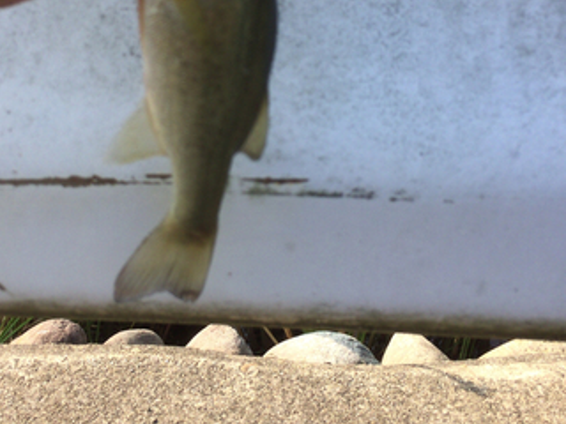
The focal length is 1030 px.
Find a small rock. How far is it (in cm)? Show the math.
Location: (322, 348)
Opposite edges: (271, 348), (374, 355)
Size in pixels = √((374 − 271)² + (355 − 348)²) = 103 px
Real size ≈ 6.0 cm
Distance from the camera = focal length × real size / size in pixels = 1030 × 6.0 / 103 = 60.0 cm
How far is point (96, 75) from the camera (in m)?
0.38
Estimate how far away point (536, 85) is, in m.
0.37
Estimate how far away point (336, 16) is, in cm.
37.2
